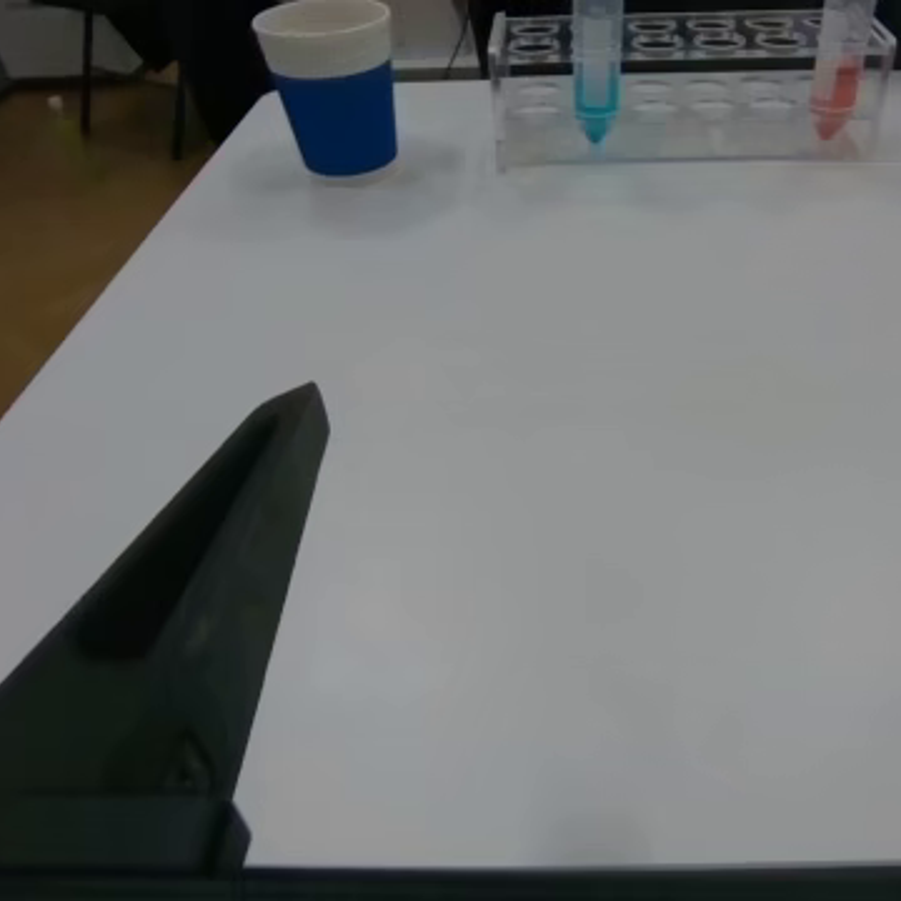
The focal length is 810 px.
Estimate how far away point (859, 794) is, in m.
0.222
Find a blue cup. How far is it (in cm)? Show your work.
Position in the image: (321, 36)
Endpoints: (282, 92), (392, 86)
Size in the image = √((392 − 282)² + (92 − 86)²) = 110 px
True size ≈ 6.2 cm
Depth = focal length × true size / size in the image = 810 × 6.2 / 110 = 45.7 cm
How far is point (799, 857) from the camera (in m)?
0.210
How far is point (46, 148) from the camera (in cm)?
235.6
